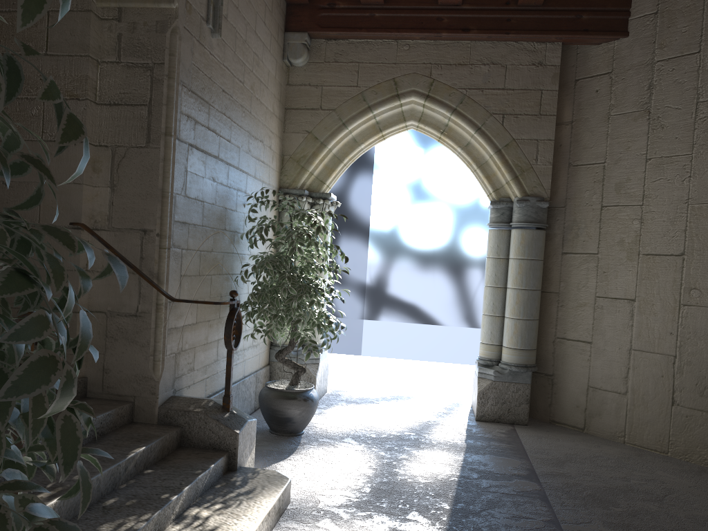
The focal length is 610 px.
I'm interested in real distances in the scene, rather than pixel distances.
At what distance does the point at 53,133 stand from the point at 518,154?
3.25 m

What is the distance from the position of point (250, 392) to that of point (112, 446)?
190cm

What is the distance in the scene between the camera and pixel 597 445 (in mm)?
4303

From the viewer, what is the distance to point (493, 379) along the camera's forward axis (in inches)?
188

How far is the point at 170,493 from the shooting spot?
7.88 ft

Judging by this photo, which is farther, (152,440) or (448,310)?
(448,310)

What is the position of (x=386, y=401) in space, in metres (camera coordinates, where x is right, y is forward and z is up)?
(0.28, 5.30, -0.93)

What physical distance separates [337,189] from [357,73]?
2034mm

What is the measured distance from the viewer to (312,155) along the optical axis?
4926mm

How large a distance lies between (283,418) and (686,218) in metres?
2.98

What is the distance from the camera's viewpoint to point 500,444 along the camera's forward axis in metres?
4.16

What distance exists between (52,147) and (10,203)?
345 mm

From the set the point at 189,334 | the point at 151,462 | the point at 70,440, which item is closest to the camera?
the point at 70,440

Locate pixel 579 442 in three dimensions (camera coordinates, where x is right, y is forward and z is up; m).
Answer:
(1.60, 4.37, -1.06)

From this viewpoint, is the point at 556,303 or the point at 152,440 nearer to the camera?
the point at 152,440

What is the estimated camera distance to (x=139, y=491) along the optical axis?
2390 millimetres

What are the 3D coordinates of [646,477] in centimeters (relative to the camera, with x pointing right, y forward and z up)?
(175, 366, -110)

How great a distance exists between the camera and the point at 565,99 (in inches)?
191

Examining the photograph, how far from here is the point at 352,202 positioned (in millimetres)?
6776

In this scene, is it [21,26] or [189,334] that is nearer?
[21,26]

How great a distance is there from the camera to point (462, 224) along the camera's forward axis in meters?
6.62

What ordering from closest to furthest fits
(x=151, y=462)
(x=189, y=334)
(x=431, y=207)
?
(x=151, y=462) < (x=189, y=334) < (x=431, y=207)

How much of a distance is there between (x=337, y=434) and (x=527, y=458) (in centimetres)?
124
